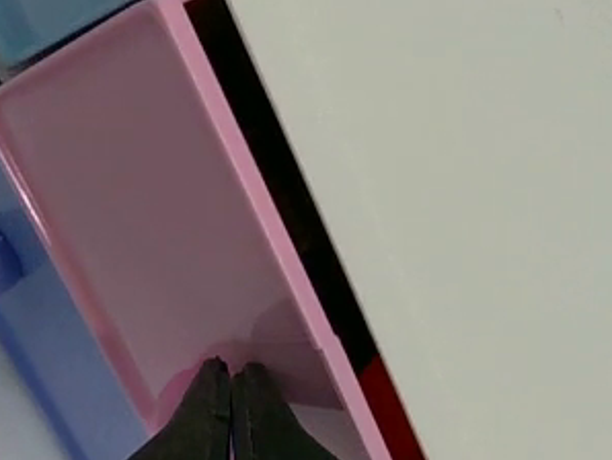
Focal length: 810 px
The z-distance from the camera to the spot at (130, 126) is 5.0 inches.
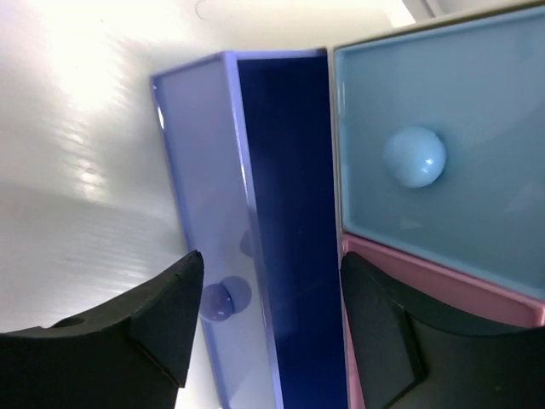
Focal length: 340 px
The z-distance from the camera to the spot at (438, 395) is 2.6 inches.
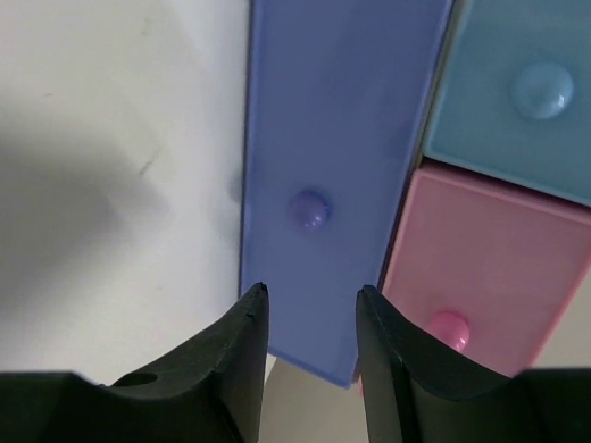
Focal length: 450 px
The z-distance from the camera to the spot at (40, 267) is 5.2 inches.
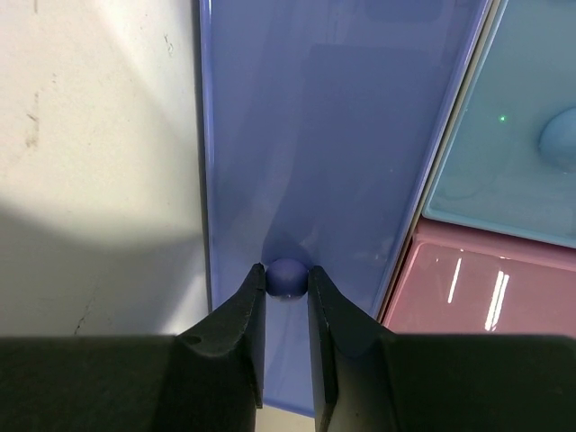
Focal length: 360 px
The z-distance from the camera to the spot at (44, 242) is 2.6 inches.
